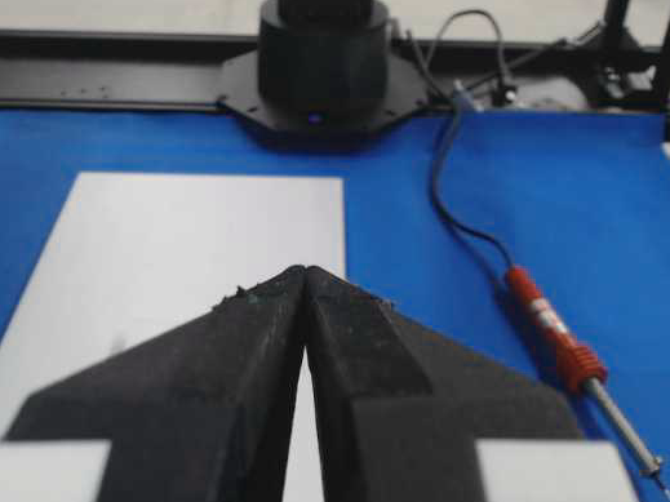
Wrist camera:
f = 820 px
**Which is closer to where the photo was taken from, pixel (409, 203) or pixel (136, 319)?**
Pixel (136, 319)

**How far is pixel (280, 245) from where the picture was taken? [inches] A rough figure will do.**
24 in

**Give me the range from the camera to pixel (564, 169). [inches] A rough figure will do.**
29 in

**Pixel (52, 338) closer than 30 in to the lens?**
Yes

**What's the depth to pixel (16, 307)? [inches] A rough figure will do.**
22 in

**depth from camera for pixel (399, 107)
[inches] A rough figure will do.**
30 in

